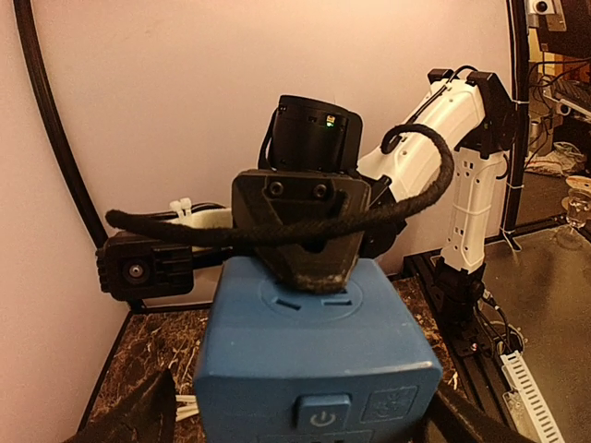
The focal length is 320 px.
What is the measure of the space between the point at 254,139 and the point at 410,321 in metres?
0.568

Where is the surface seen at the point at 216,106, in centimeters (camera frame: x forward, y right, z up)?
(57.2, -13.7, 22.3)

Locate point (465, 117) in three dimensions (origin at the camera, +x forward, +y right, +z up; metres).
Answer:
(0.307, 0.201, 0.119)

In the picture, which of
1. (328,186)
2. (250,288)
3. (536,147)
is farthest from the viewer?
(536,147)

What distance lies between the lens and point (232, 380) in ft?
0.200

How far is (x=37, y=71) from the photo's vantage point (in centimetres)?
49.0

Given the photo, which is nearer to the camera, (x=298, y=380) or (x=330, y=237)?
(x=298, y=380)

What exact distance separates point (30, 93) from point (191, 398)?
0.708 meters

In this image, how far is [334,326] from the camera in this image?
3.06 inches

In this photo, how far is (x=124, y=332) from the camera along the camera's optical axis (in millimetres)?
703

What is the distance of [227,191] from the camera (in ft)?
2.175

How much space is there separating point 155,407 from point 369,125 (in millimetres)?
598

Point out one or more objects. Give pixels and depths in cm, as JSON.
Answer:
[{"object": "cube", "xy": [314, 341], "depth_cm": 7.2}]

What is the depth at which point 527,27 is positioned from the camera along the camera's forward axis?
0.432 meters

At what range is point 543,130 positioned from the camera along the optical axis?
0.538 metres

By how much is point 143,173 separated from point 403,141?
1.812 feet

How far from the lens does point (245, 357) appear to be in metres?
0.066

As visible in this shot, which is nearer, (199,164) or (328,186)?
(328,186)
